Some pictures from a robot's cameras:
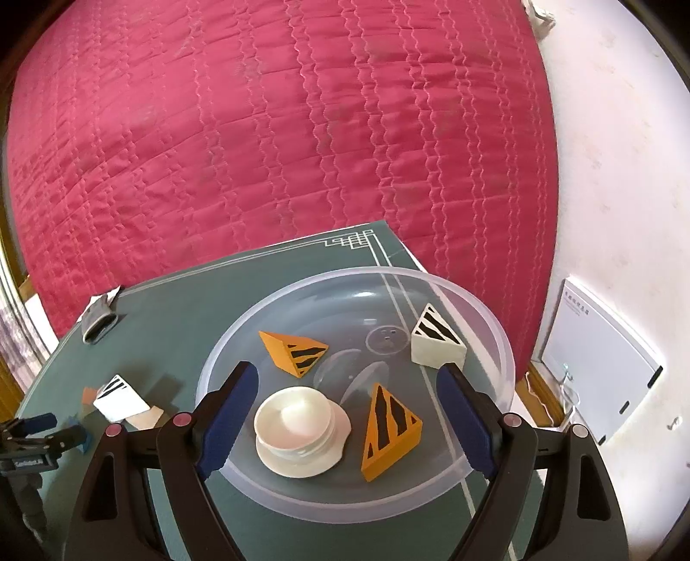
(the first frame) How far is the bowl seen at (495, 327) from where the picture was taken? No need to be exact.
About 17 centimetres
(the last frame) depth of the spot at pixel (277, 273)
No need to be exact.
About 38 centimetres
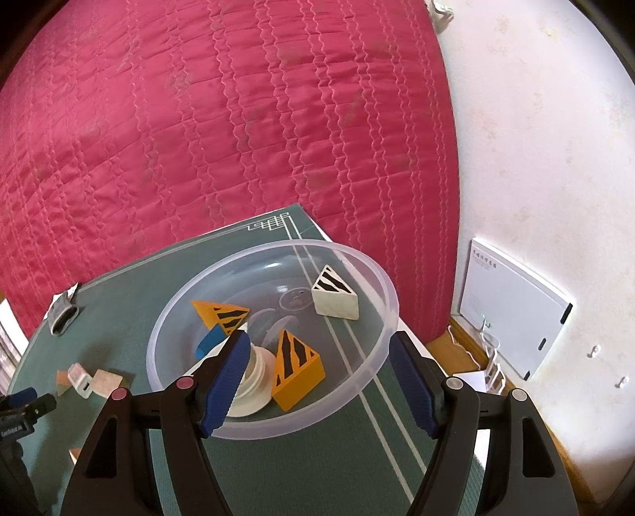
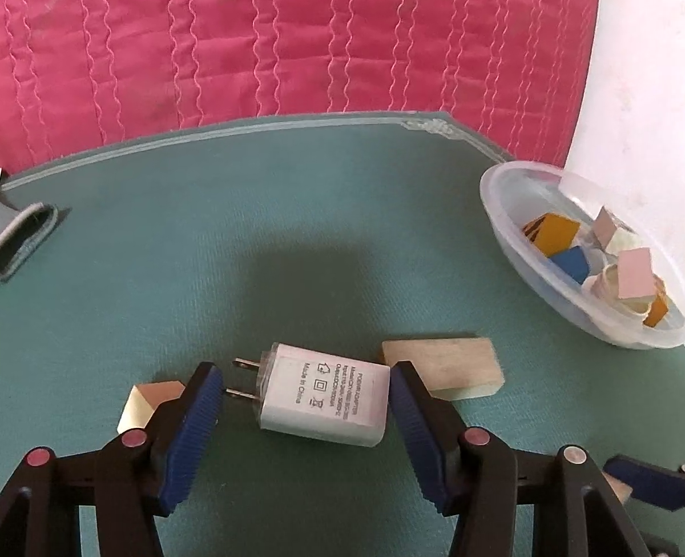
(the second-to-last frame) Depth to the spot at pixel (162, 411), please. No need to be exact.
About 5 centimetres
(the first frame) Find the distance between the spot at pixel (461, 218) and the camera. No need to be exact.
About 51 centimetres
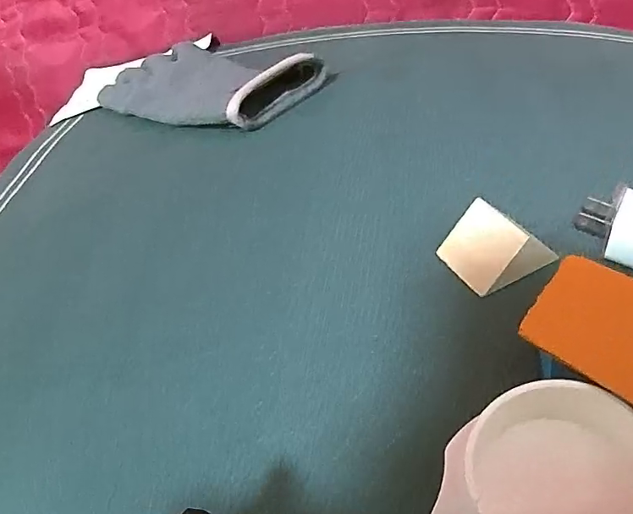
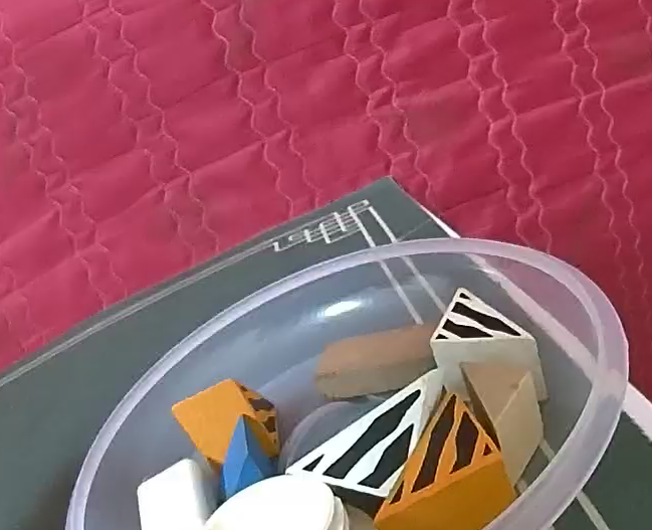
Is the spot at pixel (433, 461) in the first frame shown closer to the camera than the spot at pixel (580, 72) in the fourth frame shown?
Yes
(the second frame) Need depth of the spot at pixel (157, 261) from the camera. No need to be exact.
About 42 centimetres
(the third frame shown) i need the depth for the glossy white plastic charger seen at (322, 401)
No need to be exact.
About 11 centimetres
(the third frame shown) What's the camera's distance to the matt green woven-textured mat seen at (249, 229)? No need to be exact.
About 24 centimetres
